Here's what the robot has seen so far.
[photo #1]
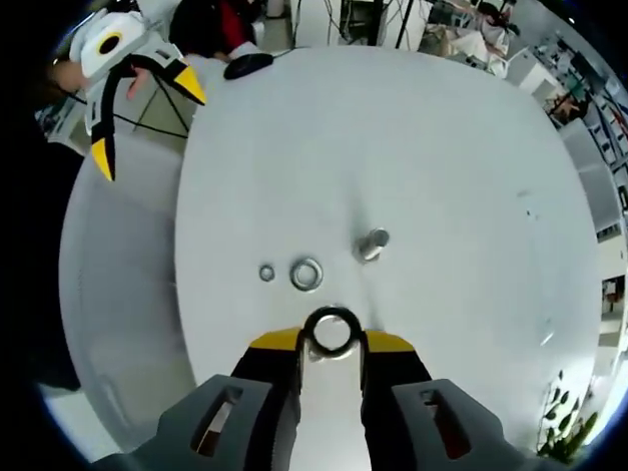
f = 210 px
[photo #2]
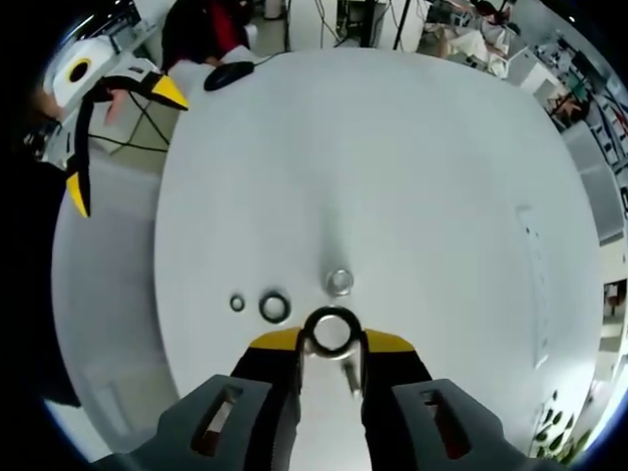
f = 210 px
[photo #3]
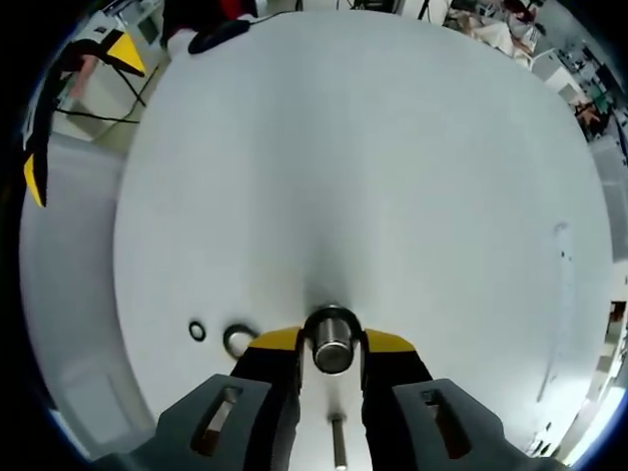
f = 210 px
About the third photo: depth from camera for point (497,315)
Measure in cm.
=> 13.6
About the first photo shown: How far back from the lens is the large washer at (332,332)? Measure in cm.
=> 21.2
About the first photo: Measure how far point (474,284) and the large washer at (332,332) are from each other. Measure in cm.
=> 19.4
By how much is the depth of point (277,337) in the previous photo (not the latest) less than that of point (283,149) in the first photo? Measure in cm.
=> 18.3
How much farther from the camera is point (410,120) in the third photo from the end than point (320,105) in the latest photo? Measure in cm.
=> 10.6
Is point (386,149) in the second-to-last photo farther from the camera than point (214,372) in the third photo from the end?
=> Yes.
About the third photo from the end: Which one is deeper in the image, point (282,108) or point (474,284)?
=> point (282,108)
